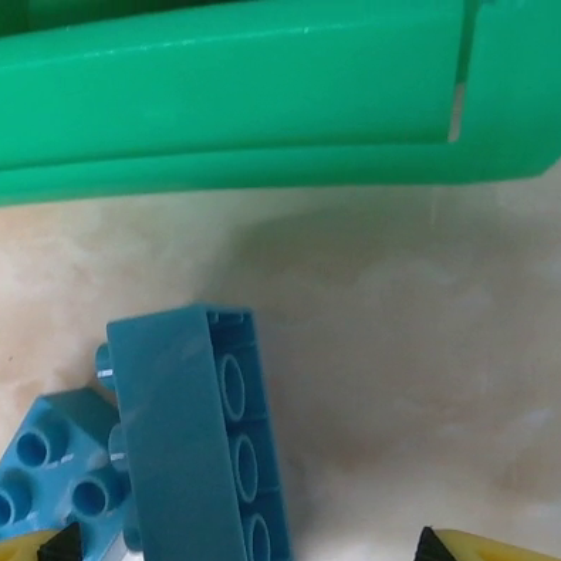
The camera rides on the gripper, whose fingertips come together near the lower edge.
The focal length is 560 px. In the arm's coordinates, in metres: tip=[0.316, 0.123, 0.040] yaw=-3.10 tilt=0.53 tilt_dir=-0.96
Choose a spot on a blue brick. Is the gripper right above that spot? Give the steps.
Blue brick: at (208, 485)
Where the gripper would land: (249, 555)
Offset right in the picture ≈ -0.008 m
Offset up in the picture ≈ 0.011 m
Picture right, in the arm's axes = (cos(yaw), sin(yaw)) = (cos(-3.10), sin(-3.10)) = (-0.999, -0.042)
Picture up, in the arm's axes = (-sin(yaw), cos(yaw)) = (0.042, -0.999)
Move = offset right × picture right + offset up × picture up = -0.008 × (-0.999, -0.042) + 0.011 × (0.042, -0.999) = (0.008, -0.011) m
New position = tip + move = (0.316, 0.123) + (0.008, -0.011) = (0.324, 0.112) m
Length of the move = √(0.008² + (-0.011)²) = 0.014 m
Lined up (within 0.02 m)? 0.014 < 0.02, so yes
